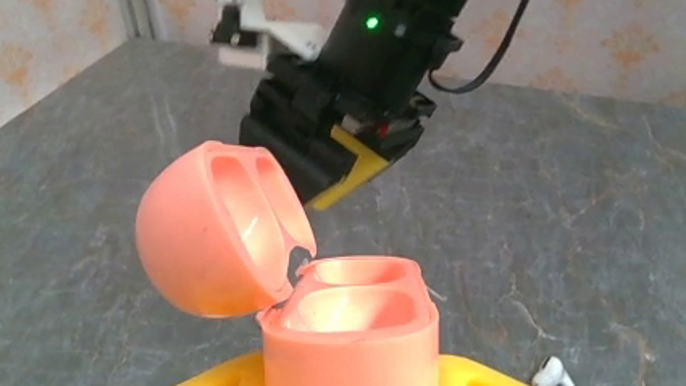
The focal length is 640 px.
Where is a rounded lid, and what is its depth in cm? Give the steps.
Pixel: (223, 230)
Endpoints: (182, 156), (259, 309)
Size in the image = √((259 - 182)² + (309 - 156)²) = 171 px
Physical size ≈ 1.9 cm
Depth = focal length × physical size / size in the image = 640 × 1.9 / 171 = 7.1 cm
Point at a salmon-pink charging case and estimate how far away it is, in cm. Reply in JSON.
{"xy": [349, 335], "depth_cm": 6.8}
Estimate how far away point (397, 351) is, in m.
0.066
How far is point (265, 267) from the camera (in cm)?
7.5
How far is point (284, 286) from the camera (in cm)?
7.8
